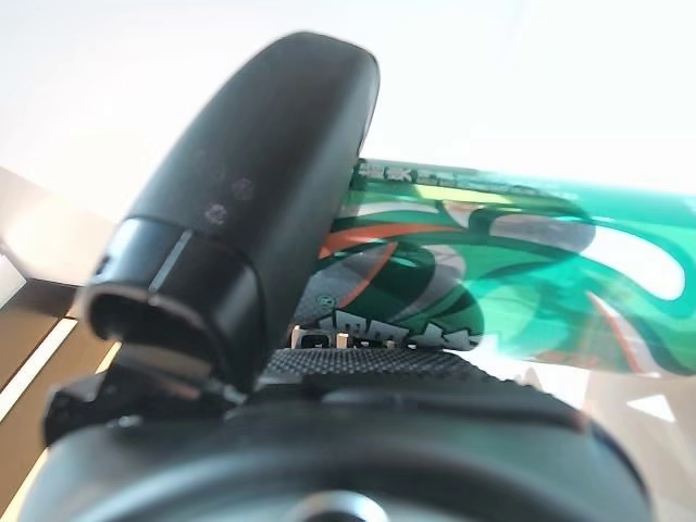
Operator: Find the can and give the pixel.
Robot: [457, 272]
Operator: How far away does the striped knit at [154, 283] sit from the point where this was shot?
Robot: Not visible
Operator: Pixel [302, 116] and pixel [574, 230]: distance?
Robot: 80 millimeters
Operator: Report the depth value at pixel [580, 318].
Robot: 94 millimeters
